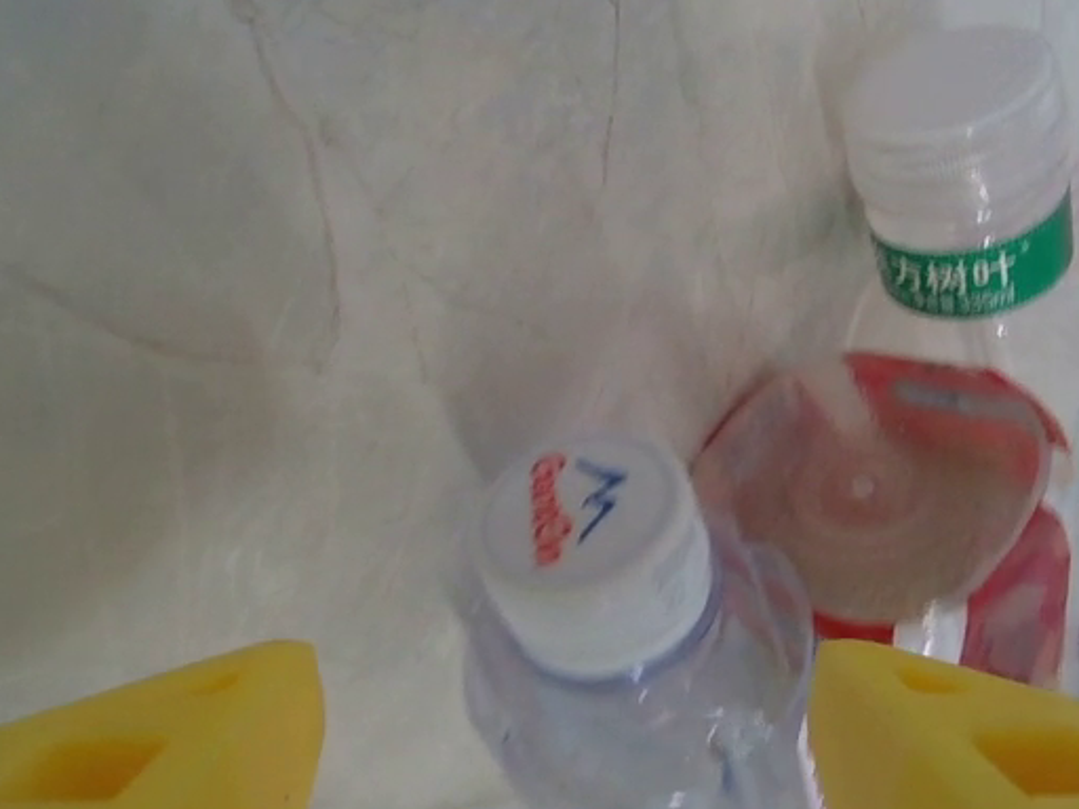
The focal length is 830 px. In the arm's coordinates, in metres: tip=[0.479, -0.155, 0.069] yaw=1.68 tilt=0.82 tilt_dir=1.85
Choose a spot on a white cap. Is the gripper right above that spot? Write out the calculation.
White cap: pixel (593, 546)
Going straight down, the gripper lands at: (345, 545)
Error right in the picture ~ 0.016 m
Error up in the picture ~ 0.007 m
Picture right, in the arm's axes = (cos(yaw), sin(yaw)) = (cos(1.68), sin(1.68)) = (-0.109, 0.994)
Picture up, in the arm's axes = (-sin(yaw), cos(yaw)) = (-0.994, -0.109)
Move = error right * picture right + error up * picture up = 0.016 * (-0.109, 0.994) + 0.007 * (-0.994, -0.109) = (-0.009, 0.015) m
Goal = tip + move = (0.479, -0.155) + (-0.009, 0.015) = (0.470, -0.140) m
Length of the move = sqrt((-0.009)**2 + 0.015**2) = 0.017 m
Lined up (within 0.02 m)? 0.017 < 0.02, so yes
